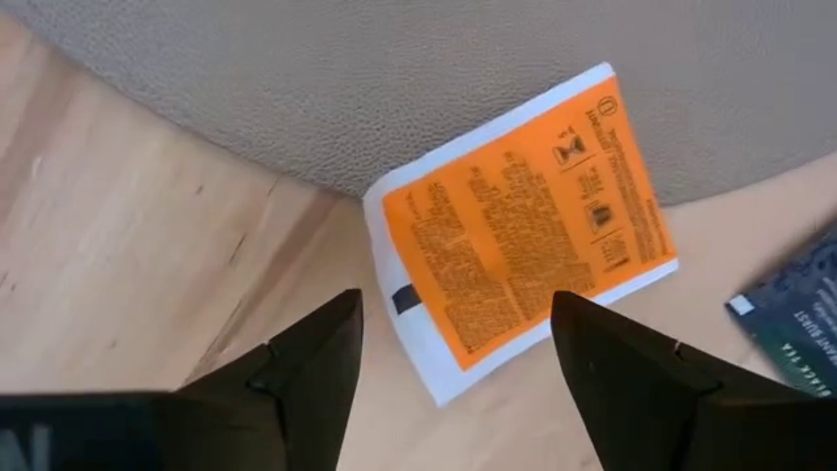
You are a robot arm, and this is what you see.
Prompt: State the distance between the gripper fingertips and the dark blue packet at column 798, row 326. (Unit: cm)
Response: 10.7 centimetres

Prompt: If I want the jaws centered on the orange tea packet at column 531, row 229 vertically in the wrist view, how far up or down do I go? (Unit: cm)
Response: up by 1.8 centimetres

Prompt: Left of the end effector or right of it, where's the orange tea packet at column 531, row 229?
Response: right

